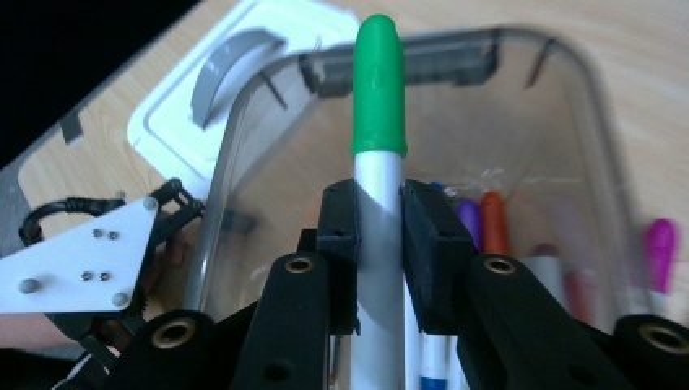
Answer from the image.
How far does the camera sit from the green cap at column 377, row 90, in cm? The green cap at column 377, row 90 sits about 11.8 cm away.
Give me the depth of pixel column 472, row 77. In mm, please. Somewhere near 177 mm.
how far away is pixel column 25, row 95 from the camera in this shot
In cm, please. Around 53.1 cm.
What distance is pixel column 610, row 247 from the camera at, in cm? About 11.7 cm.
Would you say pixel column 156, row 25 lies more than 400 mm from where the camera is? yes
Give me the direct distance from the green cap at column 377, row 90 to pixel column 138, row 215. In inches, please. 5.9 in
